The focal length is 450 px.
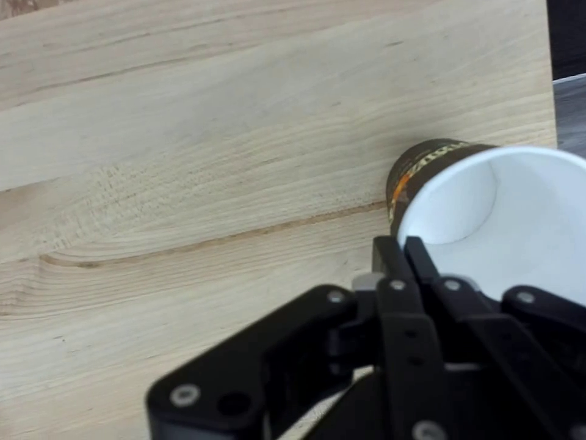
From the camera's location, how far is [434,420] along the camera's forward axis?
70 mm

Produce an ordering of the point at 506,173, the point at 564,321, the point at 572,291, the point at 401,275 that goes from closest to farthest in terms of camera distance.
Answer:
the point at 564,321, the point at 401,275, the point at 572,291, the point at 506,173

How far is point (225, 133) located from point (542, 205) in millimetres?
167

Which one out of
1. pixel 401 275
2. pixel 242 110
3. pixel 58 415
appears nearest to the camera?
pixel 401 275

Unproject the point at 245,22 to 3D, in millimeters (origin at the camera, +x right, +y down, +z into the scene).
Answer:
(-25, -104, 239)

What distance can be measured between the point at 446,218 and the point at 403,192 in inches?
3.36

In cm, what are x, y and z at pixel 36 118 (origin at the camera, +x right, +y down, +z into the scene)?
(-14.2, -5.6, 25.8)

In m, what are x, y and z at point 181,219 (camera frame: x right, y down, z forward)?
(-0.066, 0.000, 0.272)

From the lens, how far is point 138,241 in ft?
0.91

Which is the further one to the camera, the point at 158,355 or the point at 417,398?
the point at 158,355

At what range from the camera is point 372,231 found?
0.885 feet

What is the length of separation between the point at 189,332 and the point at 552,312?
9.16 inches

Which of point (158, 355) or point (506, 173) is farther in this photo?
point (158, 355)

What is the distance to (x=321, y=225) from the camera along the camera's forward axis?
0.27 m

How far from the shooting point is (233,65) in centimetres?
24.5

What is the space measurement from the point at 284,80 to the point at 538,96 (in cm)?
14.1

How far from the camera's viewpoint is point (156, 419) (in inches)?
3.16

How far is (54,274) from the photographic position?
11.25 inches

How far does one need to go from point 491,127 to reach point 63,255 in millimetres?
265

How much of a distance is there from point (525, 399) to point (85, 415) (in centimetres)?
31.9

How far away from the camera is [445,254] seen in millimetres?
252

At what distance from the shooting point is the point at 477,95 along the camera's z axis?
0.24 meters

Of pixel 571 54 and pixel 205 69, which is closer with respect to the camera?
pixel 205 69
